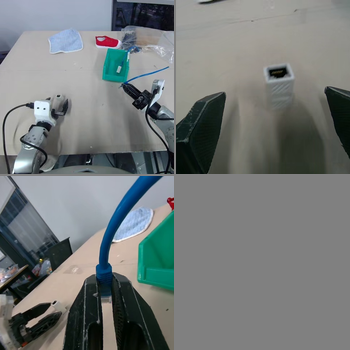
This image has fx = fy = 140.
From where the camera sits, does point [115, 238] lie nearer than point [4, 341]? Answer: No
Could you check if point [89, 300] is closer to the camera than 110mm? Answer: Yes
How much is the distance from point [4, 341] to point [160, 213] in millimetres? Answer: My estimate is 575mm.
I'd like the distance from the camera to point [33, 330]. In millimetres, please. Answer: It's roughly 293mm from the lens.
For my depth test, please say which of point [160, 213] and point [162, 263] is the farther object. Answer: Point [160, 213] lies farther out.
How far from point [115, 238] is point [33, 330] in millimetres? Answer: It comes to 410mm.
